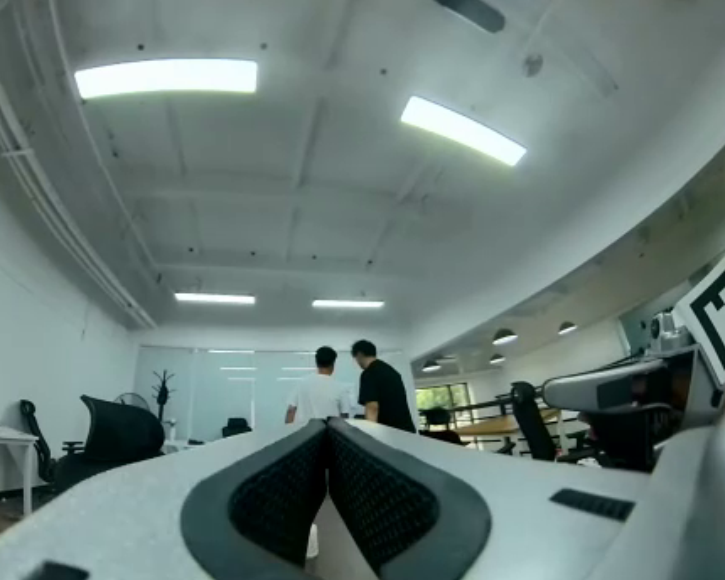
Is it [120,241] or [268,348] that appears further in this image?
[268,348]

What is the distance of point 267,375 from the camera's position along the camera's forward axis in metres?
4.132

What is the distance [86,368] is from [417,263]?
18.872 feet

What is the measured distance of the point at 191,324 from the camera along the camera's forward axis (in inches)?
157.31

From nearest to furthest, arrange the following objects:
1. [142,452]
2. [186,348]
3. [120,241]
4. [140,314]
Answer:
1. [142,452]
2. [120,241]
3. [140,314]
4. [186,348]

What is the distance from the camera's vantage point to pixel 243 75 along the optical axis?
3.582ft

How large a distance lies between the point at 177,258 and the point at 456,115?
4155 millimetres

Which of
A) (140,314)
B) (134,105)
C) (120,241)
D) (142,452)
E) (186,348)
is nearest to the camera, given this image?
(142,452)

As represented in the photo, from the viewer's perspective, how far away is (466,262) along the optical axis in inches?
164.29

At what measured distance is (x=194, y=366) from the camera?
3691mm

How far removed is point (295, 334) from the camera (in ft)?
15.410

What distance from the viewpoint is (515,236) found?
10.956 ft

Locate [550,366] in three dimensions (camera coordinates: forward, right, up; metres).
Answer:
(5.118, 4.275, -1.677)

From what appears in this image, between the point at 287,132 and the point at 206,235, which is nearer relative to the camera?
the point at 287,132

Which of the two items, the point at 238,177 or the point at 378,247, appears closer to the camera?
the point at 238,177

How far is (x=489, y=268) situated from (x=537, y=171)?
1540 millimetres

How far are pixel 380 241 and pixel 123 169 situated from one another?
3.823m

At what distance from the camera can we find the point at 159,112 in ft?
5.628

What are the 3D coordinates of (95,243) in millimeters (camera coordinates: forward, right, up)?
(2152, -3346, 623)

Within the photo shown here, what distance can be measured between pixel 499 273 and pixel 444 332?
1.502 metres

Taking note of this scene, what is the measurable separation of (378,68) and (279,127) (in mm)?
1136

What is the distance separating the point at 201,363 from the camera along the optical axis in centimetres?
376.7

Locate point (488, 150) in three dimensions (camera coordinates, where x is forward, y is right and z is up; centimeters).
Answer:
(186.1, 103.8, 110.6)
